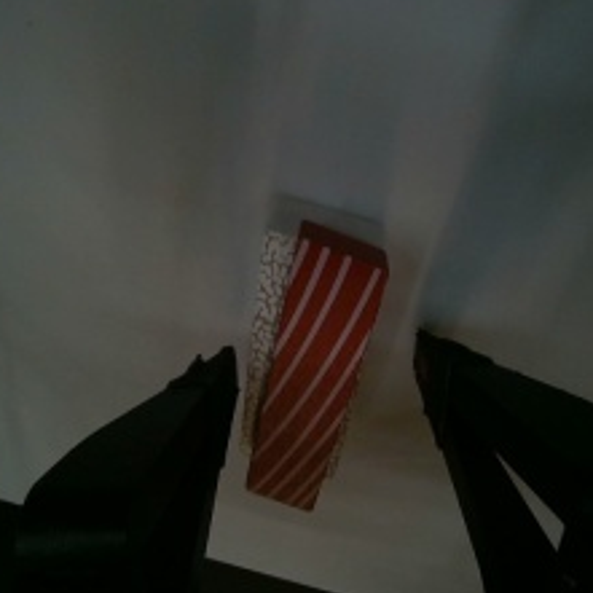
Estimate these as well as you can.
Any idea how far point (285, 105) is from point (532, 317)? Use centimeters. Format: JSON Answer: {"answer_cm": 10.0}
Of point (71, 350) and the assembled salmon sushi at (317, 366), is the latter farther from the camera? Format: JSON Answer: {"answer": false}
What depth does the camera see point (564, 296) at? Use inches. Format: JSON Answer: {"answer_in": 5.5}
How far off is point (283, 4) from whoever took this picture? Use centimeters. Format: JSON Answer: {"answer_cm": 12.0}
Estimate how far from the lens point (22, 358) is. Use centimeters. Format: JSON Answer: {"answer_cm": 18.9}
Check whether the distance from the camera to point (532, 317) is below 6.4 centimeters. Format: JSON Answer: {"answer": false}
